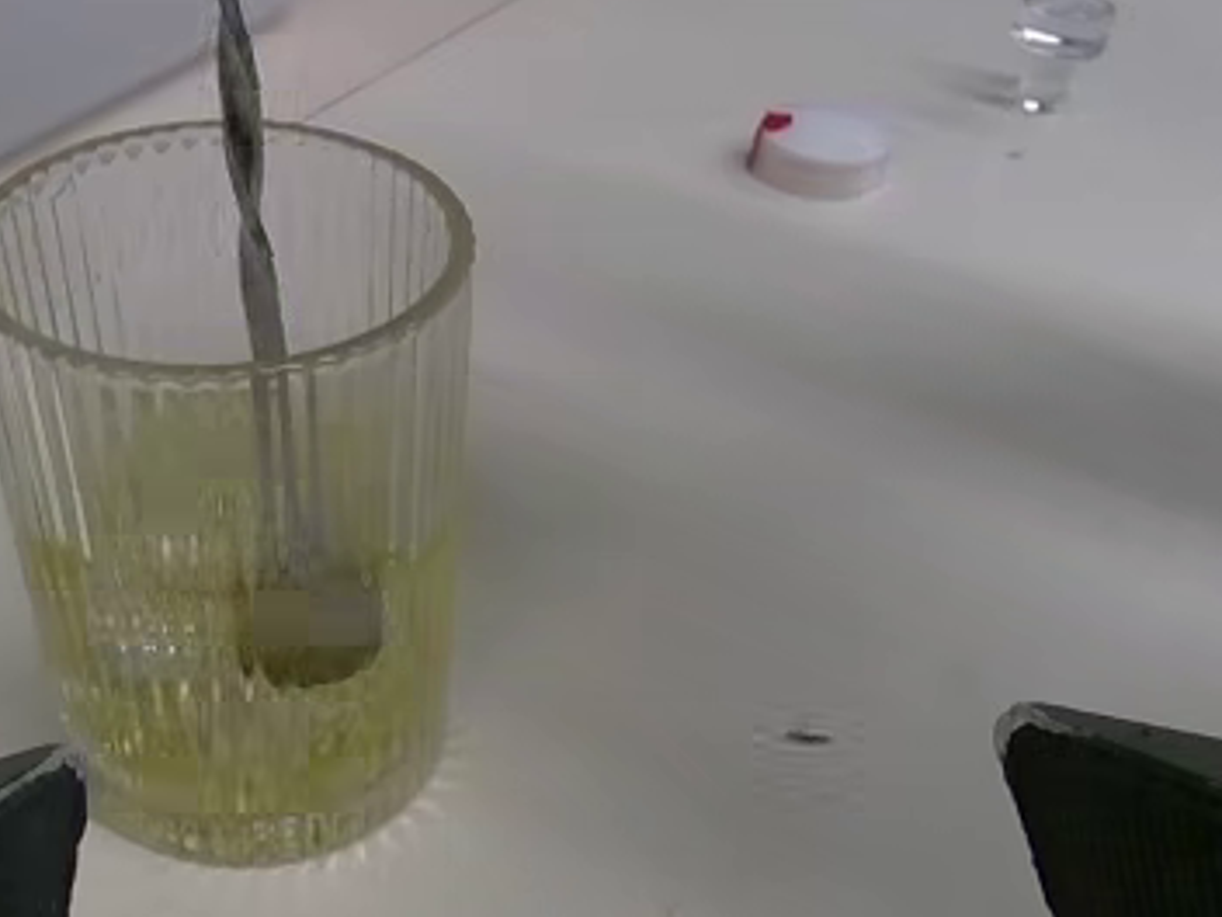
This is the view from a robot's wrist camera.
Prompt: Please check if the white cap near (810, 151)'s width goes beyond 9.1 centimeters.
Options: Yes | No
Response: No

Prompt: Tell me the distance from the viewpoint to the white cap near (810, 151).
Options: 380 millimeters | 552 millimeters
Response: 380 millimeters

